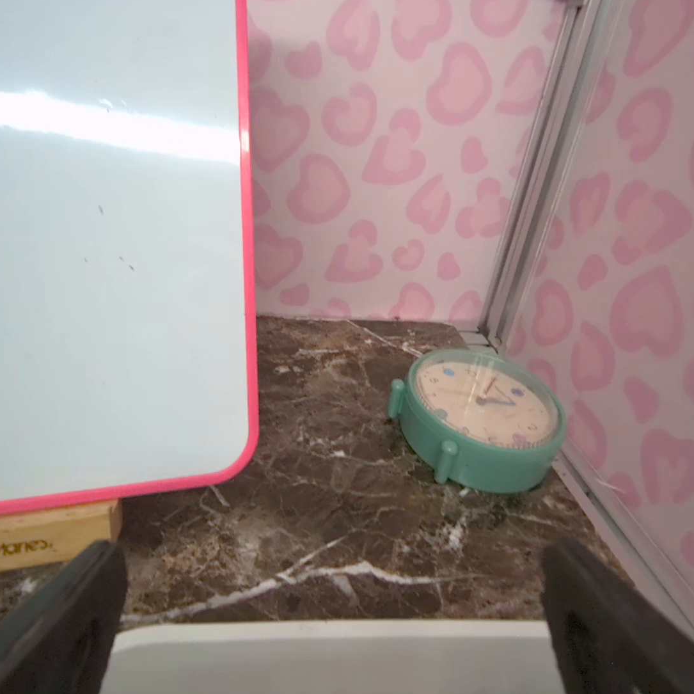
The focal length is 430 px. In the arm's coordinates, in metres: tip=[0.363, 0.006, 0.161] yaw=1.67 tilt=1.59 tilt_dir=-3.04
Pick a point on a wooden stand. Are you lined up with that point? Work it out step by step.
Wooden stand: at (0, 537)
Where the gripper would land if it went straight down: below the image
Error right in the image ≈ -0.137 m
Error up in the image ≈ 0.066 m
Image right, in the arm's axes = (cos(yaw), sin(yaw)) = (cos(1.67), sin(1.67)) = (-0.099, 0.995)
Image up, in the arm's axes = (-sin(yaw), cos(yaw)) = (-0.995, -0.099)
Move = error right × image right + error up × image up = -0.137 × (-0.099, 0.995) + 0.066 × (-0.995, -0.099) = (-0.052, -0.143) m
Goal = tip + move = (0.363, 0.006) + (-0.052, -0.143) = (0.311, -0.137) m
Distance to move = √((-0.052)² + (-0.143)²) = 0.152 m
Lined up (within 0.02 m)? 0.152 ≥ 0.02, so no
